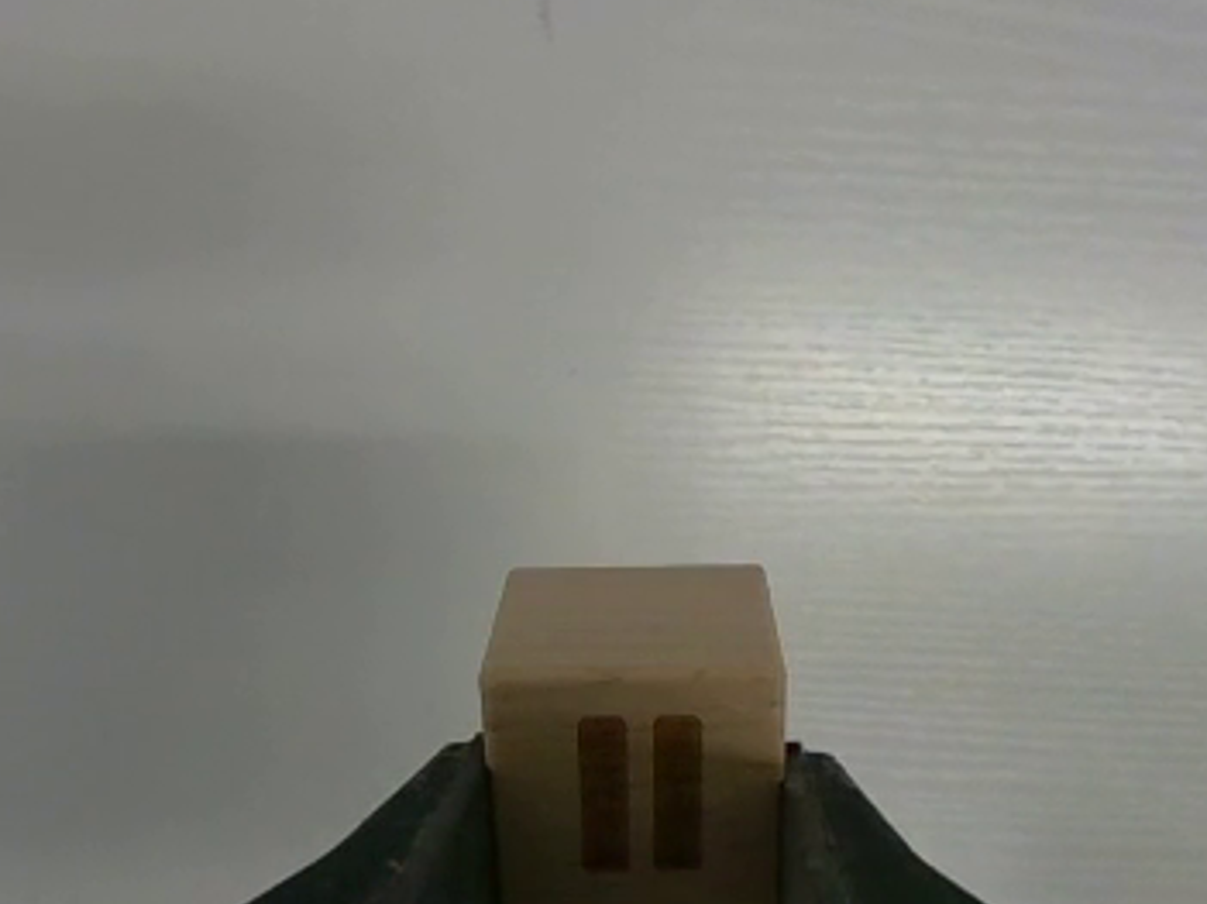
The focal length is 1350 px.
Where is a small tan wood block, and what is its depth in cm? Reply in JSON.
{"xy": [631, 682], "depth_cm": 13.4}
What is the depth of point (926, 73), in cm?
26.8
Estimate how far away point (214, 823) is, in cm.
28.0
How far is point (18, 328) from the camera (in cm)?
25.7
